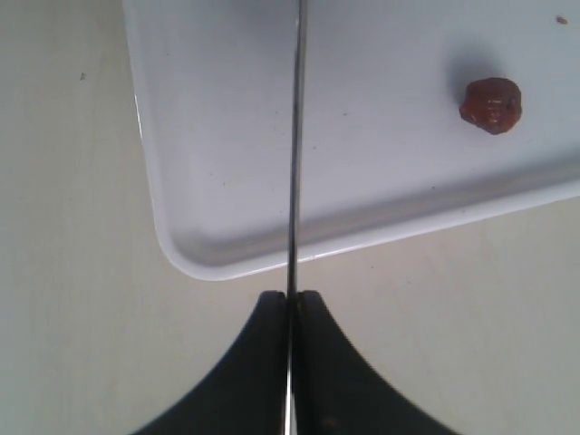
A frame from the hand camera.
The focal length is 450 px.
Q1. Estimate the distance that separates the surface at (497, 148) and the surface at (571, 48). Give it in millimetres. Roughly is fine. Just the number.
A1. 59

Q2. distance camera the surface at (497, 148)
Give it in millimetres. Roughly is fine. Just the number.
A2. 208

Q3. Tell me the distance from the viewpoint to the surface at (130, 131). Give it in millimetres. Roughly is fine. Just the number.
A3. 247

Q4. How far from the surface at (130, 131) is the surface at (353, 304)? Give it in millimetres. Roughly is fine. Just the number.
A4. 151

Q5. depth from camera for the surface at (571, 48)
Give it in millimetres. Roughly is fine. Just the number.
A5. 211

